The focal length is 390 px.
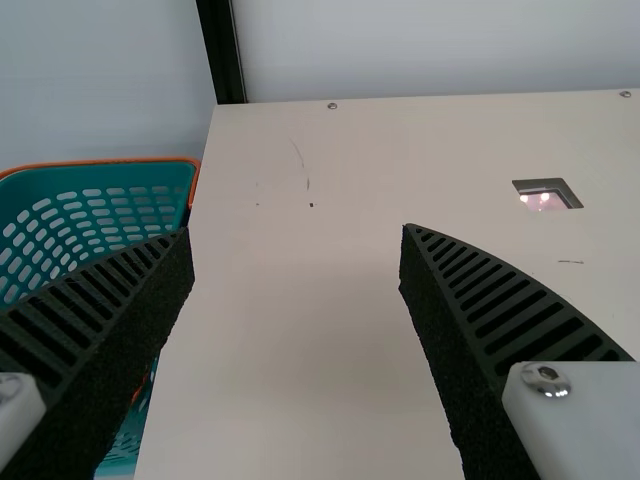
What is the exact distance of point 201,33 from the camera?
53.1 cm

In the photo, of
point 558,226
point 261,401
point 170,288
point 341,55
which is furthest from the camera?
point 341,55

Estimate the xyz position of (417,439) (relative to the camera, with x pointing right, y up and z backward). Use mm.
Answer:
(66, -140, -265)

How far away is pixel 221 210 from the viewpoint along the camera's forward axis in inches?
16.32

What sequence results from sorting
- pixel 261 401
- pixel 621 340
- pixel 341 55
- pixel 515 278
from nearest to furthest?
pixel 515 278 → pixel 261 401 → pixel 621 340 → pixel 341 55

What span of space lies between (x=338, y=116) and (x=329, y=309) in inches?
11.92

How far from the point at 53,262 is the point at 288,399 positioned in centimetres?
47.3

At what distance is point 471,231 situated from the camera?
393 mm

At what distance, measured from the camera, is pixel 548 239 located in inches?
15.11

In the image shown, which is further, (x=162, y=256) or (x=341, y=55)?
(x=341, y=55)

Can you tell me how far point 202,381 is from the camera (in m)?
0.29

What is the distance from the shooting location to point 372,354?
30.7cm

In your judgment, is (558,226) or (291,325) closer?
(291,325)

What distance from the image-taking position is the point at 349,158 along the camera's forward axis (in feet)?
1.55

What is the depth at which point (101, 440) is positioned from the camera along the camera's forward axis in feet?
0.28

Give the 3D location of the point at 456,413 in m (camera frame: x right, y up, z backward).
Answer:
(0.032, -0.042, -0.090)

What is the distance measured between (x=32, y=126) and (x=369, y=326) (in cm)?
62.4

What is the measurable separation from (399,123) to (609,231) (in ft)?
0.89

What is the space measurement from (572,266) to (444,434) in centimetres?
20.7

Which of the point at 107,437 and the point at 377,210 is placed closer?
the point at 107,437

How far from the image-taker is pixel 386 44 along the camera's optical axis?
55.9 cm

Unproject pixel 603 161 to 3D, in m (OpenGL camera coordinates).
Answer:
(0.341, 0.087, -0.466)

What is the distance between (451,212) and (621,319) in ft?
0.56
